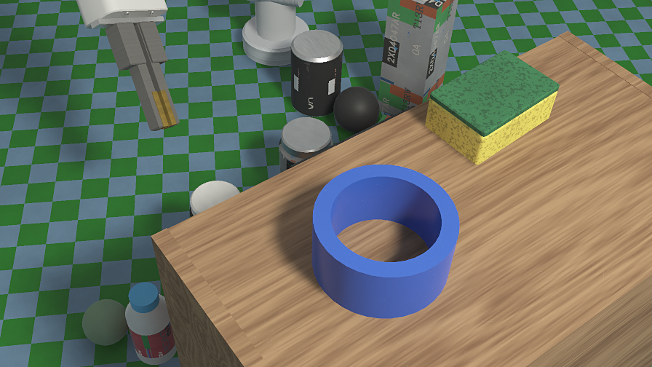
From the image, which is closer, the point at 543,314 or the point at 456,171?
the point at 543,314

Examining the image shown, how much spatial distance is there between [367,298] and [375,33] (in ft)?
2.753

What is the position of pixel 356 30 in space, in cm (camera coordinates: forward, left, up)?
(127.7, -5.2, 25.7)

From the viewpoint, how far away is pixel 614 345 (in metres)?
0.637

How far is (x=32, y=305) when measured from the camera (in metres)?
0.895

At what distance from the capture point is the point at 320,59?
1050 mm

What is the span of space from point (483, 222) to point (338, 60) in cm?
53.8

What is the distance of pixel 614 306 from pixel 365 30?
82.5 cm

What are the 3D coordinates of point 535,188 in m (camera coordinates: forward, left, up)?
(0.604, -0.167, -0.004)

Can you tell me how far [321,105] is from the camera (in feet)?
3.638

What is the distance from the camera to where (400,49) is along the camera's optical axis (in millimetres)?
1044

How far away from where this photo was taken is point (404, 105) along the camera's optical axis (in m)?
1.106

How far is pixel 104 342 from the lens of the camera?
83.7cm

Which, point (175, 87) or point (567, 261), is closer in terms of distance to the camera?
point (567, 261)

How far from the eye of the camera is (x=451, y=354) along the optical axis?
19.73 inches

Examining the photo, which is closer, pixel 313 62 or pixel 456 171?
pixel 456 171

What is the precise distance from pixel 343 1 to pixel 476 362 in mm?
947
